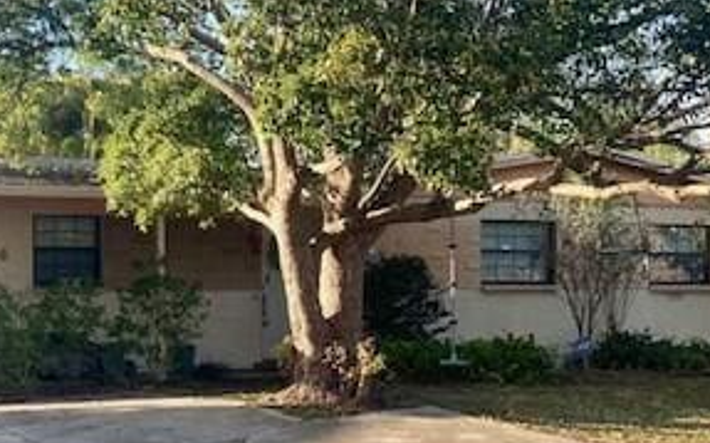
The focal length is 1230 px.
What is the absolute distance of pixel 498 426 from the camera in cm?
1279

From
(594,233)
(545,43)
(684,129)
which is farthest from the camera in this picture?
(594,233)

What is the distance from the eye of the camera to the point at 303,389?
45.1 ft

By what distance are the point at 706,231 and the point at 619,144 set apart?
978 centimetres

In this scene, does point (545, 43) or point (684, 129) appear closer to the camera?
point (545, 43)

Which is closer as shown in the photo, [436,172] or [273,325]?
[436,172]

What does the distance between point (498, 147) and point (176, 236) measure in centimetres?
714

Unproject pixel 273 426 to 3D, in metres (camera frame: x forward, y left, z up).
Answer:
(12.40, 0.83, -2.07)

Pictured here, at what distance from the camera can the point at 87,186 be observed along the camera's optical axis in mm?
15849

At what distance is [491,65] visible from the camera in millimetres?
10371

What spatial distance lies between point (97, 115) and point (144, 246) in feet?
8.18

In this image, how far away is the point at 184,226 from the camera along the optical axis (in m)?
17.6

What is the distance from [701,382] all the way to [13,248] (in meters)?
9.93

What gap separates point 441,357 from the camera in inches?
666

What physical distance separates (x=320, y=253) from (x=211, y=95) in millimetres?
2211

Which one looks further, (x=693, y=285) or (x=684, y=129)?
(x=693, y=285)

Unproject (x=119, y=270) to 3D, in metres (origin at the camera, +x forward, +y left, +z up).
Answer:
(16.96, 3.27, -0.69)

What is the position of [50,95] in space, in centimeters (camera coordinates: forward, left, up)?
(1656, 416, 172)

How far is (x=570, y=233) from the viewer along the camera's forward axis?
64.2ft

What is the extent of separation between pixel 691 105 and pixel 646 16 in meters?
1.60

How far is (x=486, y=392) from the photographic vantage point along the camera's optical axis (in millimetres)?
15841

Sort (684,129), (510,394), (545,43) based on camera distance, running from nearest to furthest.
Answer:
(545,43) → (684,129) → (510,394)

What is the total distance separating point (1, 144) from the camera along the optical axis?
67.7 ft
